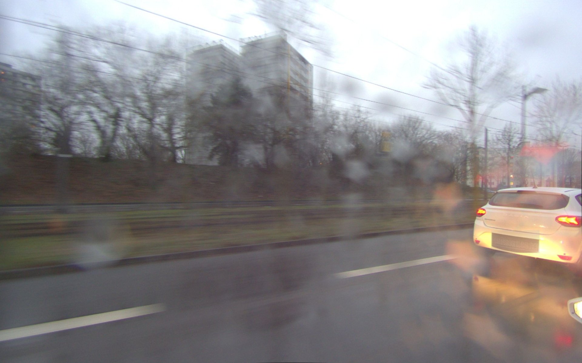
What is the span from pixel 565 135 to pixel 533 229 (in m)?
19.6

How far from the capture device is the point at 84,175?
25695 mm

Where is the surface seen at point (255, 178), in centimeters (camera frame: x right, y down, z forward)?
(-435, -56, 3493)

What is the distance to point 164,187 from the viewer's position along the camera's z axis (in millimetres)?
27313

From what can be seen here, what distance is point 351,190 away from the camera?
39583 millimetres

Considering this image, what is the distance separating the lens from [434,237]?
19.0ft

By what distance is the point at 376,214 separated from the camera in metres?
12.4

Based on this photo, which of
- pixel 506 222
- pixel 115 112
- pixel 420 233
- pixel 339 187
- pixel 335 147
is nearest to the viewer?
pixel 506 222

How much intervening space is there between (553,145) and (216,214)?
66.1ft

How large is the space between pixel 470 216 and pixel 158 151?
88.1 feet

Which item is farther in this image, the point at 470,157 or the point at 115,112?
the point at 115,112

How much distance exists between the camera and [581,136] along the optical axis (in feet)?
78.0

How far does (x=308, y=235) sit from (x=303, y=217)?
327 centimetres

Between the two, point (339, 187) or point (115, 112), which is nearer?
point (115, 112)

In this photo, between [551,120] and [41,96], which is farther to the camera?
[41,96]

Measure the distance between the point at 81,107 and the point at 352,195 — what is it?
29623mm

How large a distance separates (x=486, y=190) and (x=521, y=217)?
0.83 metres

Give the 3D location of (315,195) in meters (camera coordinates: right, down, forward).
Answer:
(2.52, 1.27, 34.49)

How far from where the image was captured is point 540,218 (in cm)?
472

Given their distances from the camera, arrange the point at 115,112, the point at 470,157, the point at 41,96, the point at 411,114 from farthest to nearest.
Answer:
the point at 115,112
the point at 41,96
the point at 470,157
the point at 411,114

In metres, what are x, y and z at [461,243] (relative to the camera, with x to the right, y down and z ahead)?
(3.19, 1.10, 5.66)

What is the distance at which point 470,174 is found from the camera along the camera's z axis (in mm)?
13590

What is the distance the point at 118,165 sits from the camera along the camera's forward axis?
28543 mm
